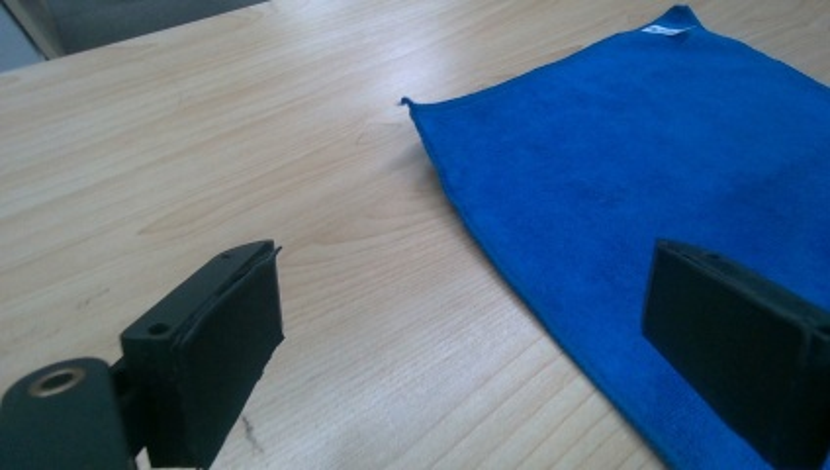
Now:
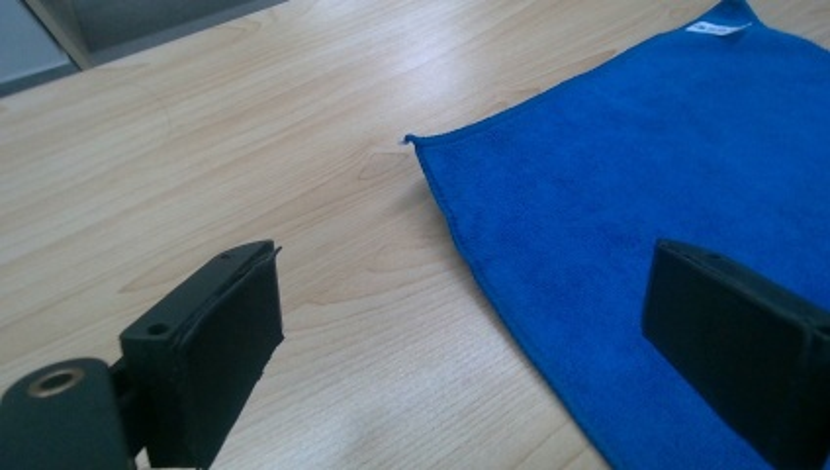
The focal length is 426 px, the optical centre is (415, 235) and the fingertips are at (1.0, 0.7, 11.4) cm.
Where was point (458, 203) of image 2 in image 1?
[447, 159]
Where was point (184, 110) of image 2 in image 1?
[194, 84]
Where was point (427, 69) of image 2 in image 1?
[417, 56]
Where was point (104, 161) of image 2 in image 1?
[119, 125]
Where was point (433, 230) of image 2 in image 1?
[425, 185]
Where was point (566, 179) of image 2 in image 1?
[540, 146]
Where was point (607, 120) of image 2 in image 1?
[576, 100]
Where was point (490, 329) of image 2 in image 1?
[478, 263]
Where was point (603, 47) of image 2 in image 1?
[571, 43]
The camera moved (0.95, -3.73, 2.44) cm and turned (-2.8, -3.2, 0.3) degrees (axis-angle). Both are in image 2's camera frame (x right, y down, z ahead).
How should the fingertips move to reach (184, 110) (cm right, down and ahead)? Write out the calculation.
In image 1: (194, 84)
Lens distortion: small
With the camera's turn undone = (194, 84) rotated by (2.8, 3.2, -0.3) degrees = (219, 66)
Shift in y = 66 - 110 = -44 px
Pixels from centre = 66 - 235 = -169 px
Depth = (focal length · move down - pixels from centre · move ahead) / shift = (426 · (-3.73) - (-169) · 2.44) / (-44) = (-1588.98 - (-412.36)) / (-44) = -1176.62 / (-44) = 26.7 cm
Right of the camera = (x - centre x) · depth / focal length = (184 - 415) · 26.7 / 426 = -14.5 cm
Down from the camera = (y - centre y) · depth / focal length = (110 - 235) · 26.7 / 426 = -7.8 cm
From the fingertips = (right, down, depth) - fingertips = (-14.5, -7.8, 26.7) - (1.0, 0.7, 11.4) = (-15.5, -8.5, 15.3) cm
Is that point where the fingertips would close? no
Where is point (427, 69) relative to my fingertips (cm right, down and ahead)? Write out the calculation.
In image 1: (417, 56)
Lens distortion: small
With the camera's turn undone = (417, 56) rotated by (2.8, 3.2, -0.3) degrees = (440, 31)
Shift in y = 31 - 69 = -38 px
Pixels from centre = 31 - 235 = -204 px
Depth = (focal length · move down - pixels from centre · move ahead) / shift = (426 · (-3.73) - (-204) · 2.44) / (-38) = (-1588.98 - (-497.76)) / (-38) = -1091.22 / (-38) = 28.7 cm
Right of the camera = (x - centre x) · depth / focal length = (427 - 415) · 28.7 / 426 = 0.8 cm
Down from the camera = (y - centre y) · depth / focal length = (69 - 235) · 28.7 / 426 = -11.2 cm
From the fingertips = (right, down, depth) - fingertips = (0.8, -11.2, 28.7) - (1.0, 0.7, 11.4) = (-0.2, -11.9, 17.3) cm
Is that point where the fingertips would close? no
